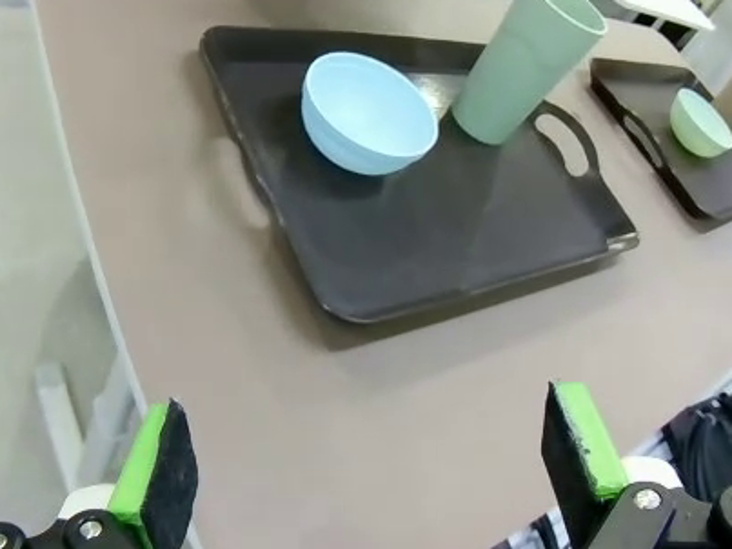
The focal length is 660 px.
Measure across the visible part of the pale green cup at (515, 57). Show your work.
Actual size ≈ 7.4 cm
Opposite edges: (488, 41), (557, 82)
Size in pixels = √((557 − 488)² + (82 − 41)²) = 80 px
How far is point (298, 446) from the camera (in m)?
0.375
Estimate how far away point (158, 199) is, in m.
0.446
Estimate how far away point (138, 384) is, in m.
0.351
